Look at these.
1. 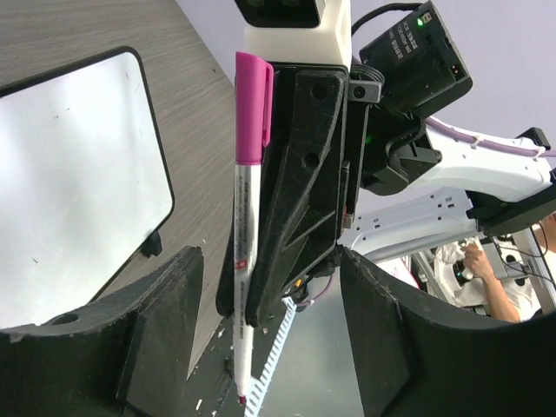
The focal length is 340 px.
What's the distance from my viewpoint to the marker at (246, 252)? approximately 0.150 metres
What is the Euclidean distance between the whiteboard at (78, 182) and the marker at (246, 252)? approximately 0.226 metres
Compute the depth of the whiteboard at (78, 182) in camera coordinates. approximately 0.300 metres
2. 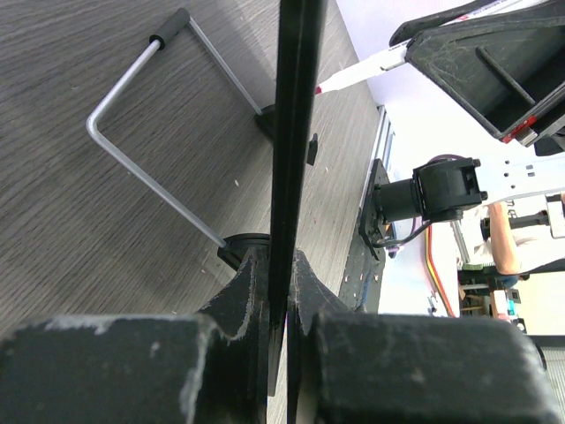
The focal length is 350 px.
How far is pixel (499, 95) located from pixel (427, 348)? approximately 0.206 metres
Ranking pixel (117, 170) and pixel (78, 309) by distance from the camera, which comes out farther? pixel (117, 170)
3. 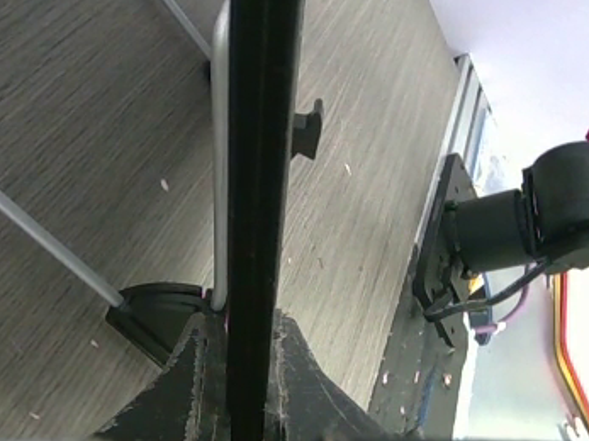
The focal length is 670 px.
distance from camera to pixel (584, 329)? approximately 0.960 metres
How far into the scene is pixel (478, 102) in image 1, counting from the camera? approximately 0.659 metres
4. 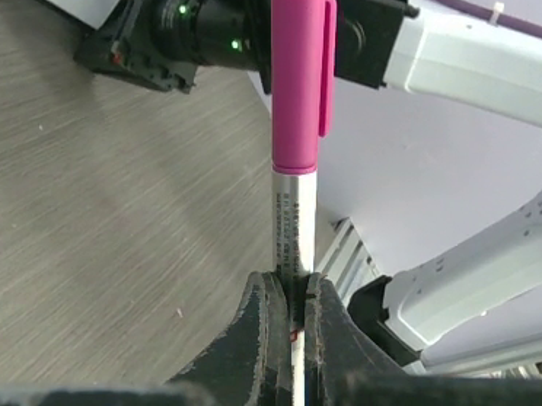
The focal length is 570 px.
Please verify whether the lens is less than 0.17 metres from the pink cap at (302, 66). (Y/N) Y
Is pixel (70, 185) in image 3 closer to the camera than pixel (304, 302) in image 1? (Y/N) Y
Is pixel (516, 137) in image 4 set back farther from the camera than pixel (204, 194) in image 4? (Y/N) Y
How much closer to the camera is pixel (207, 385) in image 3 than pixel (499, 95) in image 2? 0.094 metres
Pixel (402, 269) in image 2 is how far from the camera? approximately 0.649 metres
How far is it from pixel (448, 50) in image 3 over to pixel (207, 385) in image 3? approximately 0.703 metres
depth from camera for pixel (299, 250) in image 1 approximately 0.192 metres
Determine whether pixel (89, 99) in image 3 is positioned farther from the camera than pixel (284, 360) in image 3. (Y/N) Y
